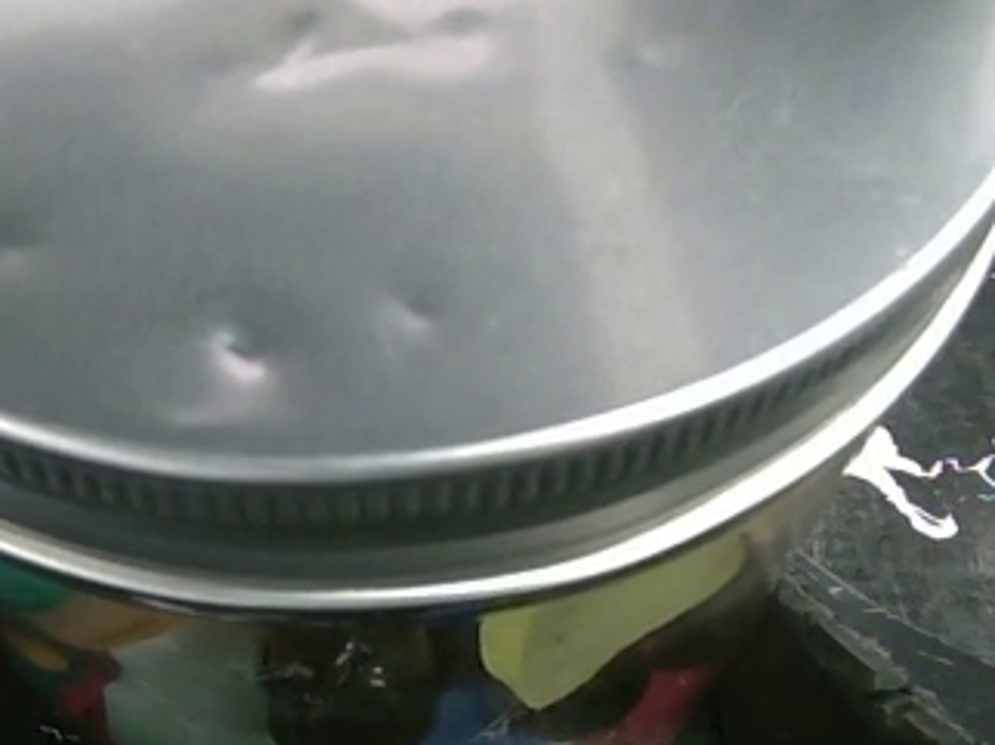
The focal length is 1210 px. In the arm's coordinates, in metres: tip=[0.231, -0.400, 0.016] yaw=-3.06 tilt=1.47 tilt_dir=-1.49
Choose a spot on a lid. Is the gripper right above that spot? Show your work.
Lid: at (319, 94)
Going straight down, the gripper lands at: (393, 563)
Error right in the image ~ 0.001 m
Error up in the image ~ -0.021 m (measured in the arm's xy plane; from this camera angle, the point appears above the landing spot)
Image right, in the arm's axes = (cos(yaw), sin(yaw)) = (cos(-3.06), sin(-3.06)) = (-0.997, -0.082)
Image up, in the arm's axes = (-sin(yaw), cos(yaw)) = (0.082, -0.997)
Move = error right * image right + error up * image up = 0.001 * (-0.997, -0.082) + (-0.021) * (0.082, -0.997) = (-0.003, 0.021) m
Target = tip + move = (0.231, -0.400) + (-0.003, 0.021) = (0.228, -0.379) m
Distance to move = sqrt((-0.003)**2 + 0.021**2) = 0.021 m
Lined up (within 0.02 m)? 0.021 >= 0.02, so no
